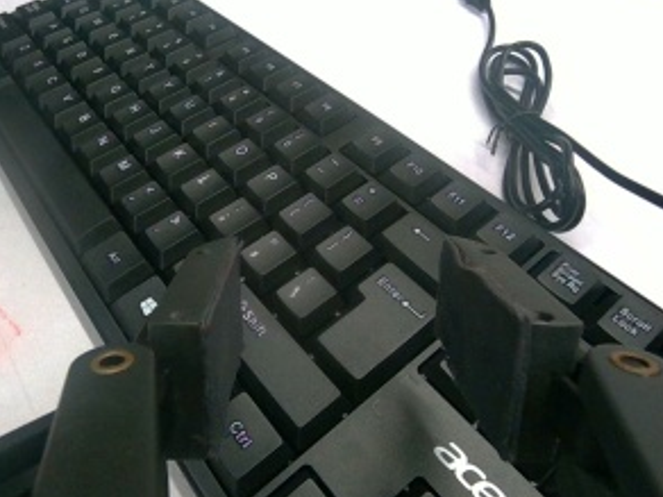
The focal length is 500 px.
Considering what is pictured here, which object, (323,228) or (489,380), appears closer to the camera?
(489,380)

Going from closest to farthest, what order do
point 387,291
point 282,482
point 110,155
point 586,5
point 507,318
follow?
point 507,318
point 282,482
point 387,291
point 110,155
point 586,5

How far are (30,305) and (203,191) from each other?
0.072 metres

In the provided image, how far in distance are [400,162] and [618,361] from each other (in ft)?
0.384

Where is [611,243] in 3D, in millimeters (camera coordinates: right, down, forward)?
(100, -2, 183)

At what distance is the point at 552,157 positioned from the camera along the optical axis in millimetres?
186

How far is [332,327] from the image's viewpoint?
13.7 centimetres

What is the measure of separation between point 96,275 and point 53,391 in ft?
0.123

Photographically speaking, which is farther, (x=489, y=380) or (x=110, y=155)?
(x=110, y=155)

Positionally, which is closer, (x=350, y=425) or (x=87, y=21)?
(x=350, y=425)

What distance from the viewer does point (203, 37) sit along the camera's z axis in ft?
0.759

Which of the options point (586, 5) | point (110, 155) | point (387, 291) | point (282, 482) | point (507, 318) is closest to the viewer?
point (507, 318)

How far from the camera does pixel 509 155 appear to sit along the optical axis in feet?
0.681

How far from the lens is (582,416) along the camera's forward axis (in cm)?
6.9

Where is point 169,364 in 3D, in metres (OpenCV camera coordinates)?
(-0.024, 0.017, 0.072)

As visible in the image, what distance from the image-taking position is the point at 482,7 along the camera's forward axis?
28.4cm

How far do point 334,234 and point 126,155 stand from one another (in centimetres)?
8.9

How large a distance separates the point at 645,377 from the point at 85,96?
8.85 inches

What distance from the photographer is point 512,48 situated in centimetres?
24.4

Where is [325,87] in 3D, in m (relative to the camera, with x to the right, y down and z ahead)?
(-0.003, -0.068, 0.208)

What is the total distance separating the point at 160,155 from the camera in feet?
0.602

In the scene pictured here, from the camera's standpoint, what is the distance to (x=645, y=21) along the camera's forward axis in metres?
0.281

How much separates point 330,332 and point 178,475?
5.2 cm
